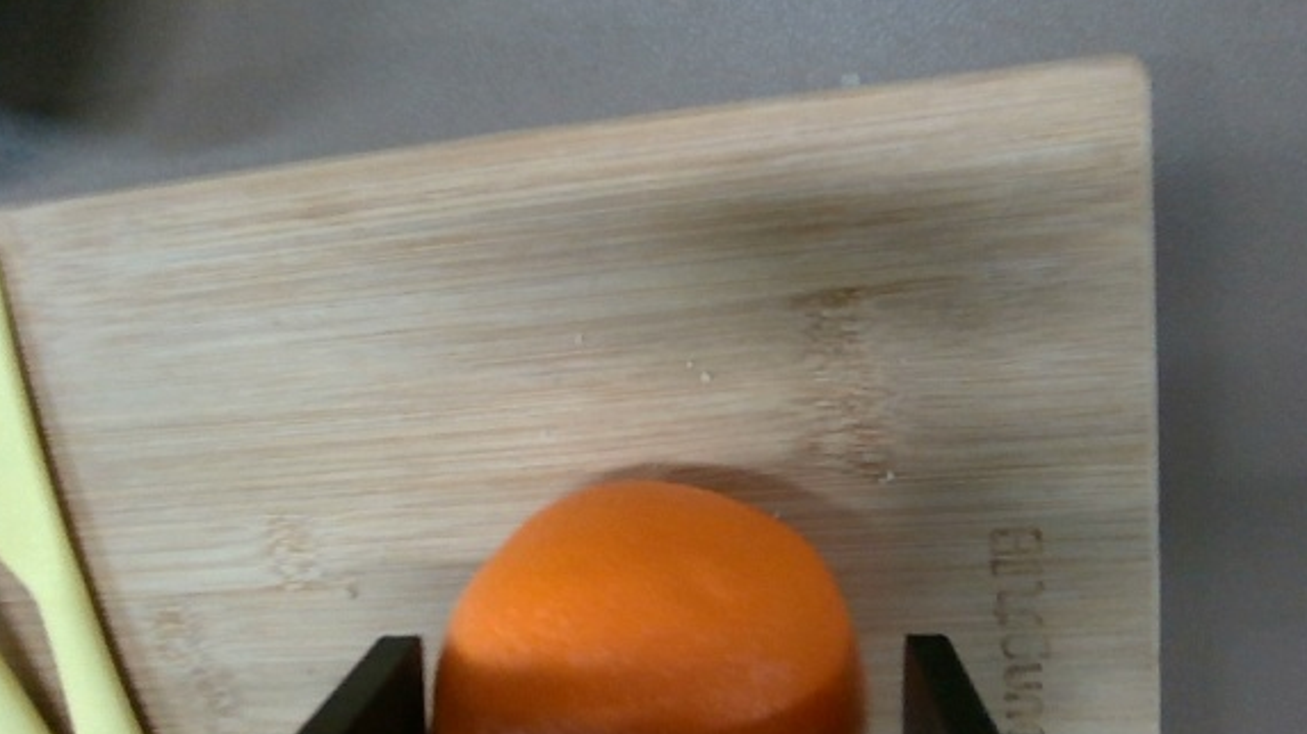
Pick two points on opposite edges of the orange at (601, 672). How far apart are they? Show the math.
True size ≈ 6.7 cm
Edges: (439, 672), (861, 672)
Size in pixels = 861 - 439 = 422 px
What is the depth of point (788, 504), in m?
0.172
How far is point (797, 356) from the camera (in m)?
0.164
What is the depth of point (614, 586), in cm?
13.5
